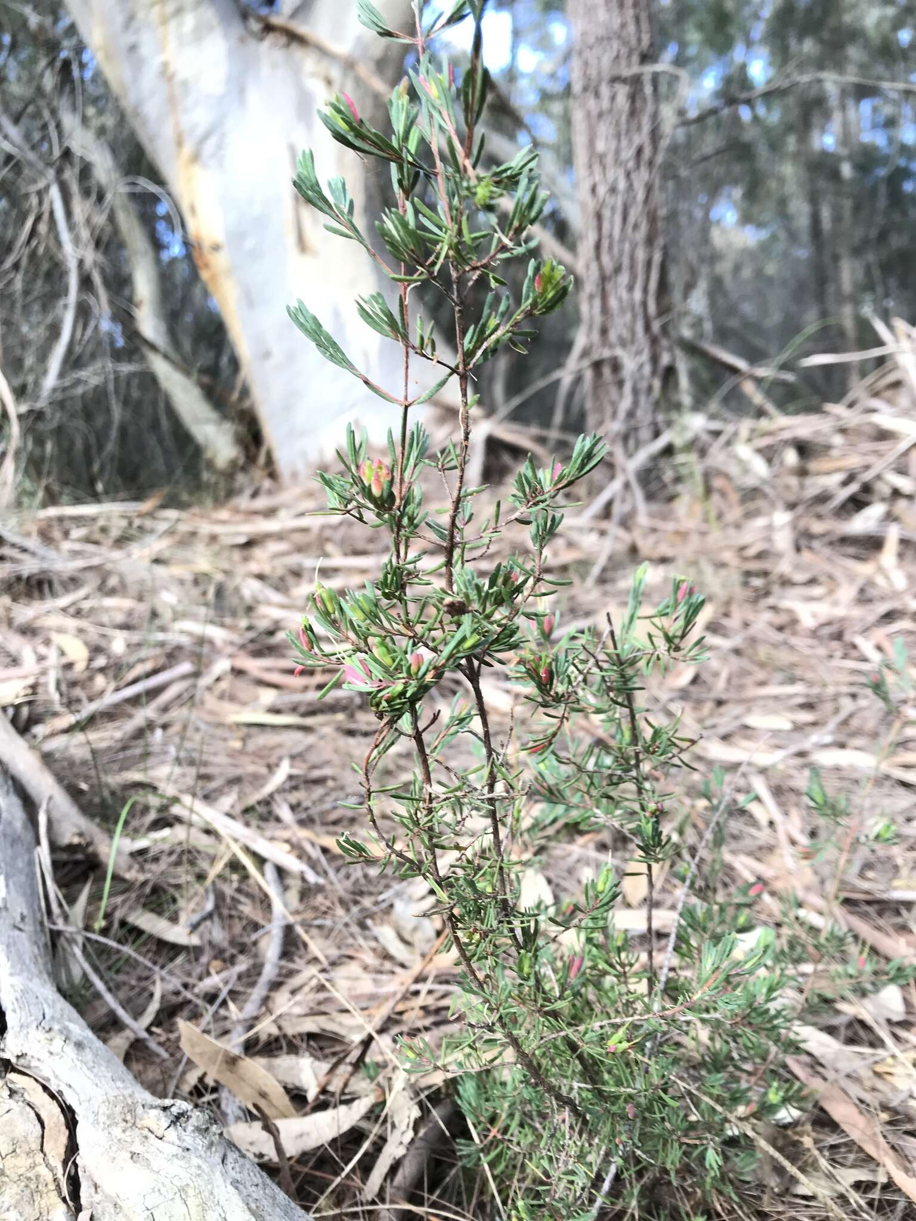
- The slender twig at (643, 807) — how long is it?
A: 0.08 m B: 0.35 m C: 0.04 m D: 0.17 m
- D
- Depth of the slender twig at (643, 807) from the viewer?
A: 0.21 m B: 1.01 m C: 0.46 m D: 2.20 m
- C
